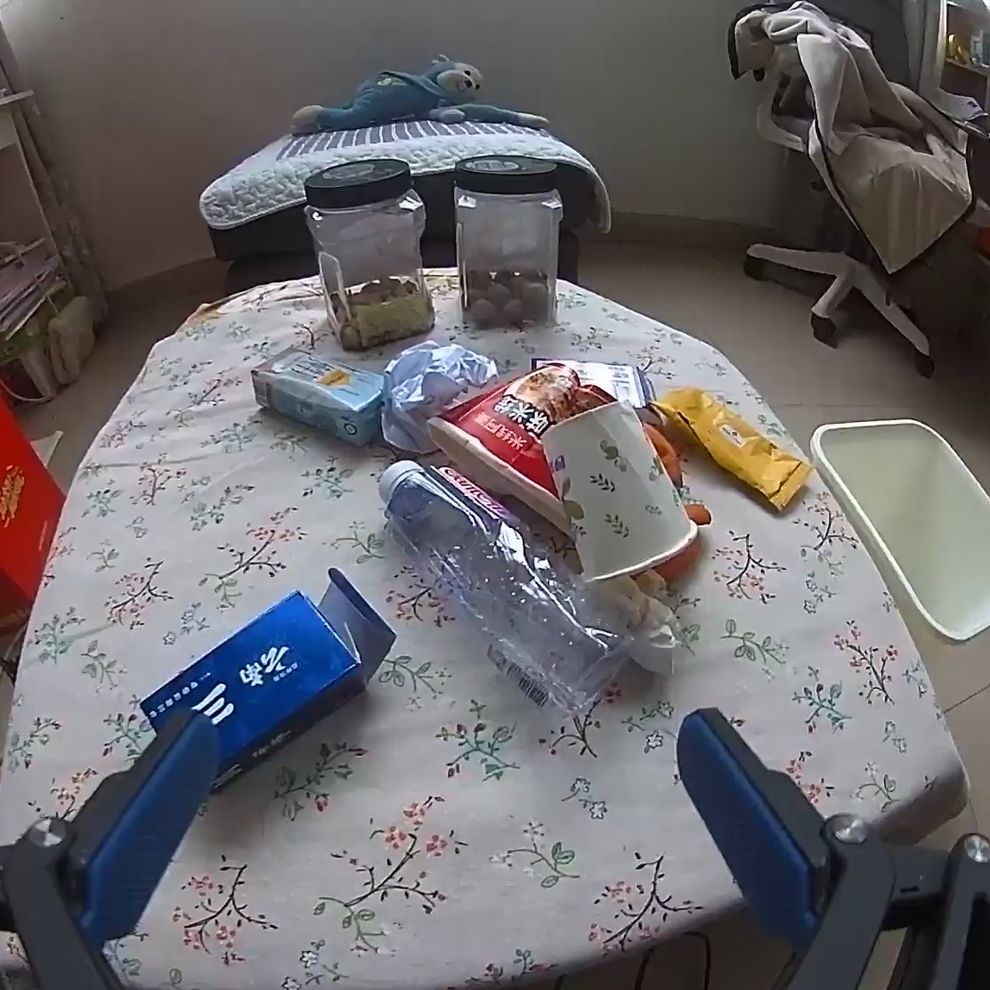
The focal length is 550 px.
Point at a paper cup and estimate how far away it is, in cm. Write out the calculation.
Location: (625, 512)
Edge pixels: (592, 410), (645, 568)
Apparent span = √((645 − 592)² + (568 − 410)²) = 167 px
Actual span ≈ 8.0 cm
Depth = focal length × actual span / apparent span = 550 × 8.0 / 167 = 26.3 cm
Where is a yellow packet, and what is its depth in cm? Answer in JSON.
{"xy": [738, 448], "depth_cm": 37.0}
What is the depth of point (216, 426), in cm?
43.2
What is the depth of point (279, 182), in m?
0.61
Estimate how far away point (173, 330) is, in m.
1.11
